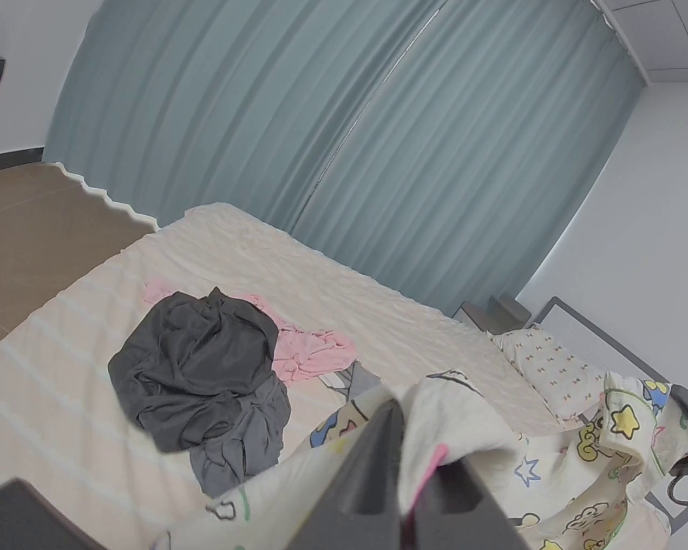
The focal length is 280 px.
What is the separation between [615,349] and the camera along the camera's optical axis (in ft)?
3.343

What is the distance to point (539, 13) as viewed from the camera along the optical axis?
100.5cm

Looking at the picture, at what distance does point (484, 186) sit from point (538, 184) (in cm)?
43.4

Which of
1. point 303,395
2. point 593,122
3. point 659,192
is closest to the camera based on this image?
point 303,395

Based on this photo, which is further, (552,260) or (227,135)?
(552,260)

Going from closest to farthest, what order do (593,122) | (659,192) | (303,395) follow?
(303,395), (659,192), (593,122)

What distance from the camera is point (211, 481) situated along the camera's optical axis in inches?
12.13

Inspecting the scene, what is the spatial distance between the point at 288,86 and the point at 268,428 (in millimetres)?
1430

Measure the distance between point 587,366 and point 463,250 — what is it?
1009 mm

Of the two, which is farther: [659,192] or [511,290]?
[511,290]

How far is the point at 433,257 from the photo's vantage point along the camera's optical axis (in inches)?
66.08

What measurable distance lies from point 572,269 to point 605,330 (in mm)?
510

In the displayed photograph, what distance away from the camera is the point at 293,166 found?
1400mm

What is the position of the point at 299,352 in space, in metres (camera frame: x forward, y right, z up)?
(0.575, -0.094, -0.159)

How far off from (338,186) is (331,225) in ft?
0.721

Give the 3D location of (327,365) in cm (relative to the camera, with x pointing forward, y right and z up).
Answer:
(61.3, -3.9, -19.8)

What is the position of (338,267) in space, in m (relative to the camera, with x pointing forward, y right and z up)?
(1.277, -0.028, 0.032)

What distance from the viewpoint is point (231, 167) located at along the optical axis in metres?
1.390

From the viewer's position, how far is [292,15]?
107.0cm

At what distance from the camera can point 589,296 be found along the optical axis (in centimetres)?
129.3

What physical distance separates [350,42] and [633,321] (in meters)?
2.089

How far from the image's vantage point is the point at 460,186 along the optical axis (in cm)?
149.4

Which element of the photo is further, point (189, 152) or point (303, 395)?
point (189, 152)
